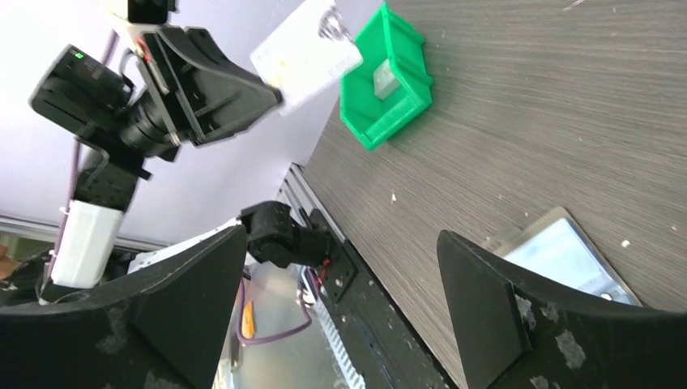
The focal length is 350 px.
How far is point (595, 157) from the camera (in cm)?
28.7
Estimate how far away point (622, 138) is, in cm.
27.4
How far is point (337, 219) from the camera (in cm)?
60.6
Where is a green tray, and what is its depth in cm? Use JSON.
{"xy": [402, 46], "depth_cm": 48.1}
